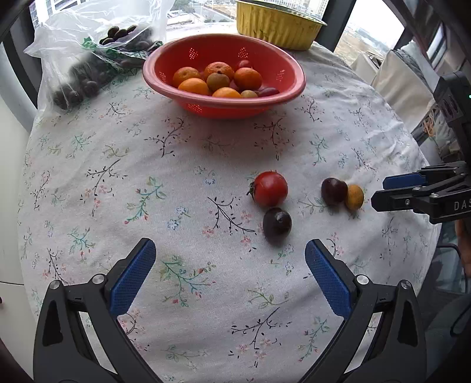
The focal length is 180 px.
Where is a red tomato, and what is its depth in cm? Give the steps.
Pixel: (268, 189)
Endpoints: (257, 203), (281, 175)
Size in pixels = sqrt((281 - 257)^2 + (203 - 175)^2) = 37 px
Physical size ≈ 3.2 cm
Distance from the camera = focal length * physical size / size in pixels = 180 * 3.2 / 37 = 15.6 cm
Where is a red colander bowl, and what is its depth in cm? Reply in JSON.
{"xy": [280, 71], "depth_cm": 21.0}
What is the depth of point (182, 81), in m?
0.195
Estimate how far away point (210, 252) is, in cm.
14.4
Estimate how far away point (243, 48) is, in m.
0.226
